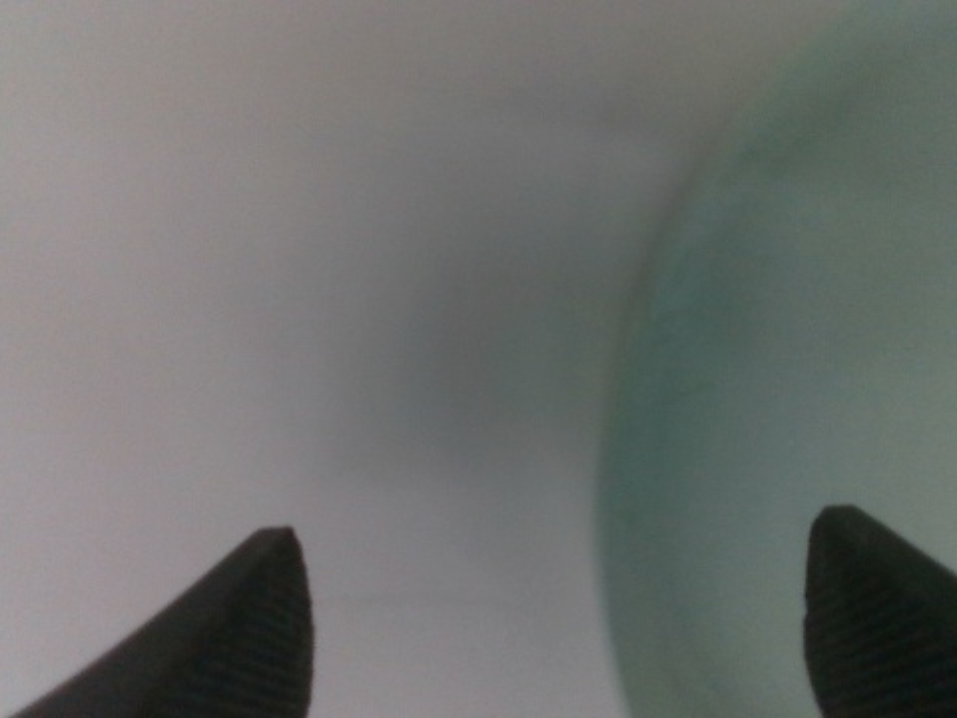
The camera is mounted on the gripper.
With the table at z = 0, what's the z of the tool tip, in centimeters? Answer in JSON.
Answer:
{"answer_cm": 3.0}
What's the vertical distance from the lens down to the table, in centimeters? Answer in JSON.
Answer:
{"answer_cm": 13.8}
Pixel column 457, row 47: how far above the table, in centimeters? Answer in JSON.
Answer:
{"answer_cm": 0.0}
